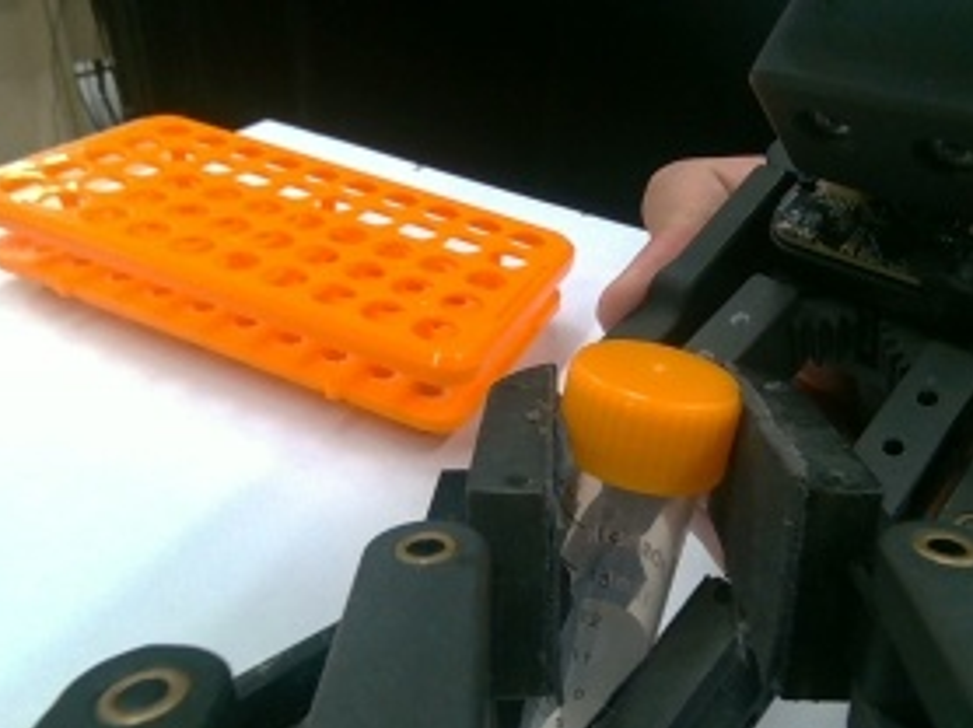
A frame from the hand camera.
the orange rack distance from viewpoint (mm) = 301
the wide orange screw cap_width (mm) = 21
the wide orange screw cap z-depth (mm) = 87
